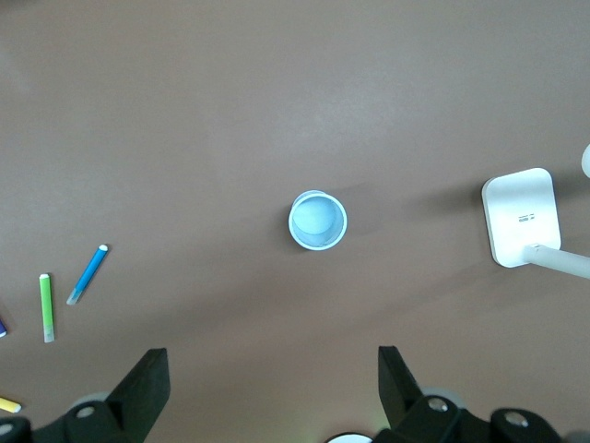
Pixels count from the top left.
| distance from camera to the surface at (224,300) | 676 mm. |
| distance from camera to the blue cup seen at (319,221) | 646 mm. |
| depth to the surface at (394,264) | 666 mm. |
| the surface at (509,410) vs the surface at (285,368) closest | The surface at (509,410). |
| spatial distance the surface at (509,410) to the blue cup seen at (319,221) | 549 mm. |
